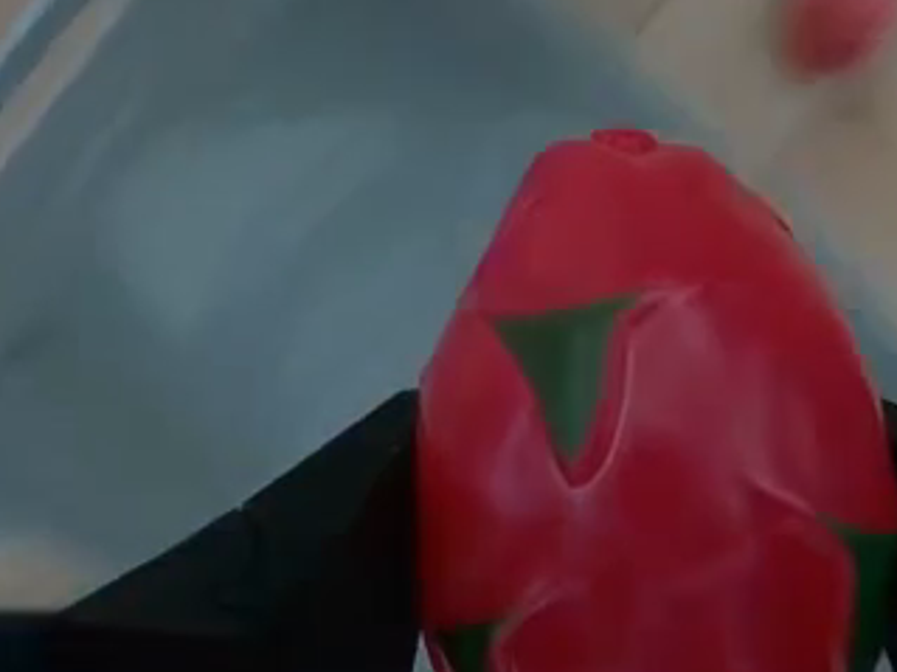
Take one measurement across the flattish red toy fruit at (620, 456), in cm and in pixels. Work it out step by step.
Real size: about 4.5 cm
Edges: (420, 456), (889, 456)
Size in pixels = 889 - 420 = 469 px
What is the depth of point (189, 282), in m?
0.214
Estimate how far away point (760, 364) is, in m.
0.080
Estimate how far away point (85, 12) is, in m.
0.190
